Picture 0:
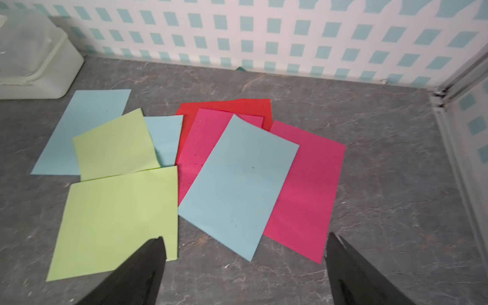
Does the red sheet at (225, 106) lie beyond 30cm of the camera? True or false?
True

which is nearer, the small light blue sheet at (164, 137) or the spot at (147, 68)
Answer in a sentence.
Between the small light blue sheet at (164, 137) and the spot at (147, 68), the lens is nearest to the small light blue sheet at (164, 137).

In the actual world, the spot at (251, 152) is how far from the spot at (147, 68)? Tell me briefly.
The spot at (251, 152) and the spot at (147, 68) are 37.0cm apart.

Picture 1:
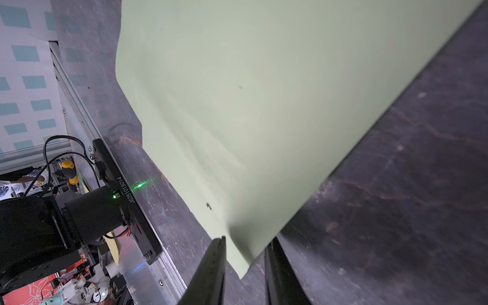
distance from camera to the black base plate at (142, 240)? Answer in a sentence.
Looking through the camera, the black base plate at (142, 240) is about 27.3cm away.

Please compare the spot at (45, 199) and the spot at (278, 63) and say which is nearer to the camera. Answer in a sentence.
Checking the spot at (45, 199) against the spot at (278, 63), the one with less depth is the spot at (278, 63).

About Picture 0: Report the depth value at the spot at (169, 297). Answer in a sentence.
The distance between the lens and the spot at (169, 297) is 27.9cm.

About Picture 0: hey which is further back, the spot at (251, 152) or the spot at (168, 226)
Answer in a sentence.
When the spot at (251, 152) and the spot at (168, 226) are compared by camera distance, the farther is the spot at (251, 152).

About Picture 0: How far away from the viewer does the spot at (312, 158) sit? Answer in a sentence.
The distance from the camera to the spot at (312, 158) is 36.3cm.

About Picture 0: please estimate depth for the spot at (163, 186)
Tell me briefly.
The camera is separated from the spot at (163, 186) by 34.8cm.

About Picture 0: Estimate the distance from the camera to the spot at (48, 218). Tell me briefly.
The spot at (48, 218) is at a depth of 33.4cm.

